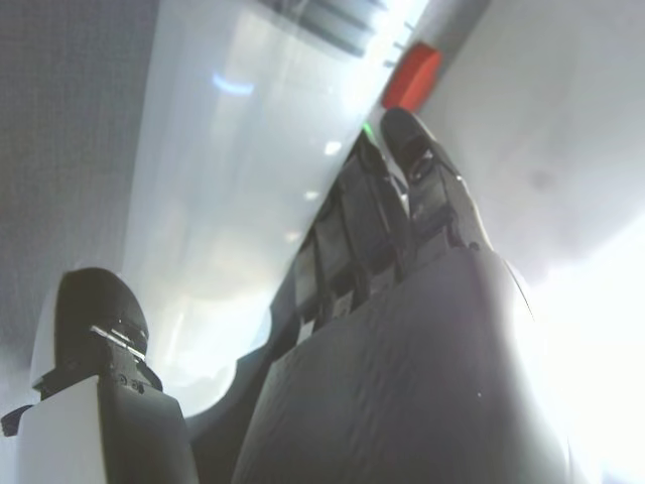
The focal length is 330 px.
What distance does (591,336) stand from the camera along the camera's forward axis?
386 millimetres

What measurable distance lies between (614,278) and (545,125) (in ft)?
0.612

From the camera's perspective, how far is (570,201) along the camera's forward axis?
1.202 ft

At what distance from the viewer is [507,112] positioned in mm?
376

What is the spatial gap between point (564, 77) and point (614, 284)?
0.233 metres

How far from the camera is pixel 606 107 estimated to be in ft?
1.108

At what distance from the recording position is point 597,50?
33.2 centimetres

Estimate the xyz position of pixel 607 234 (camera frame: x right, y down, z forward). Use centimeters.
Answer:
(28.6, -2.5, 36.0)

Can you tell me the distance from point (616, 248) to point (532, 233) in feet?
0.278

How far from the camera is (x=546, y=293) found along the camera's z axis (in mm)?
392

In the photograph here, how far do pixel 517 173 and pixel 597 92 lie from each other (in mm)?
107

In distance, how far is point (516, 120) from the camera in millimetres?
374

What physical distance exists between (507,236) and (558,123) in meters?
0.132

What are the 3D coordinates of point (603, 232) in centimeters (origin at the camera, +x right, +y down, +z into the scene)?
(28.2, -2.8, 36.0)

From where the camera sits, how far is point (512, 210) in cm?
38.7

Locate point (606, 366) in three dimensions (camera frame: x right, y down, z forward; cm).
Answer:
(30.9, 12.9, 38.8)

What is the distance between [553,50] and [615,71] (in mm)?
64

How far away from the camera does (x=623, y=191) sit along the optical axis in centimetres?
34.6
